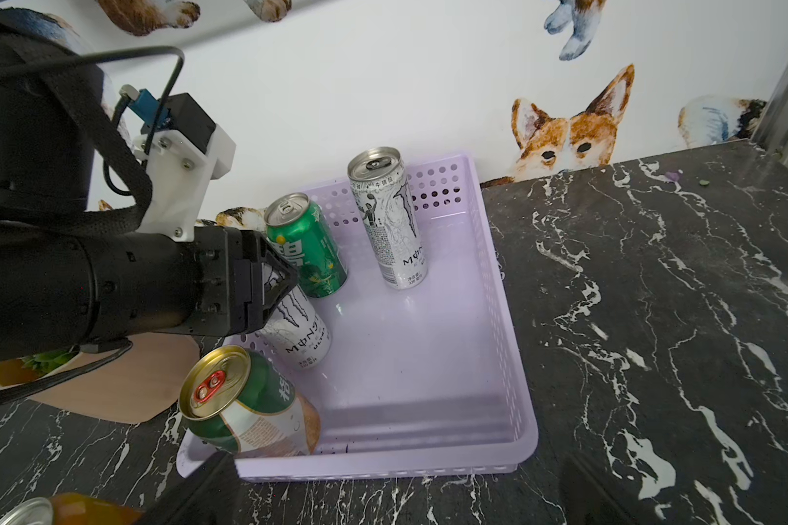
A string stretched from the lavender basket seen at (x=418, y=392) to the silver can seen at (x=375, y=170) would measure 0.20 metres.
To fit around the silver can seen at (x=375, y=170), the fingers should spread 0.05 metres.
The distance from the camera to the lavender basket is 0.31 metres.
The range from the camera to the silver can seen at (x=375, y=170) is 0.31 metres.
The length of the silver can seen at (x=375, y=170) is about 0.15 metres.
